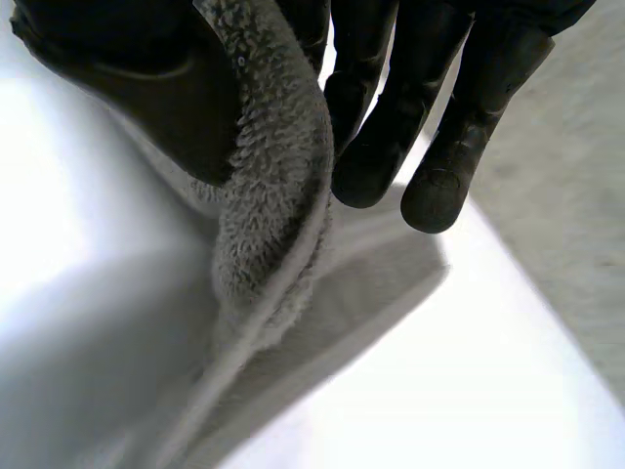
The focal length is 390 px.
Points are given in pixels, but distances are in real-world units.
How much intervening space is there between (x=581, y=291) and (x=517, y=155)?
238mm

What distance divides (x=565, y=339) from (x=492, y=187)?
268 mm

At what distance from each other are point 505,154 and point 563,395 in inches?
14.44

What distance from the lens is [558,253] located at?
2.006 feet

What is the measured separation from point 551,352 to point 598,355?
12.2cm

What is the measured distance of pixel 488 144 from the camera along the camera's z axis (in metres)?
0.642

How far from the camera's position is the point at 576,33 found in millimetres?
544

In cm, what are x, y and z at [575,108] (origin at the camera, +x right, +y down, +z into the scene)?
(39.3, -18.0, 56.1)

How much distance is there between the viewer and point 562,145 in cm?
57.9

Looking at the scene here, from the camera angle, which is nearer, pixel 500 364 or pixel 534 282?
pixel 500 364

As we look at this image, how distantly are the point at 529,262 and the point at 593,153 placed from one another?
19.0 centimetres

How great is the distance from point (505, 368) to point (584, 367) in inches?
9.04

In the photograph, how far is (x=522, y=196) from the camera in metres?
0.626

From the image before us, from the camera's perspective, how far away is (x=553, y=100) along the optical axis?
1.887 feet

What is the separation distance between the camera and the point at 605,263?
576 millimetres

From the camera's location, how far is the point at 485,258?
0.582m

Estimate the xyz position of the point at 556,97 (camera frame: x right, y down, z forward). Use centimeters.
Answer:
(37.1, -20.1, 57.2)

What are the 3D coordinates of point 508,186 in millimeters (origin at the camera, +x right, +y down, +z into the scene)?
(332, -75, 637)

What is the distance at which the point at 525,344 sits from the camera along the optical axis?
1.709ft
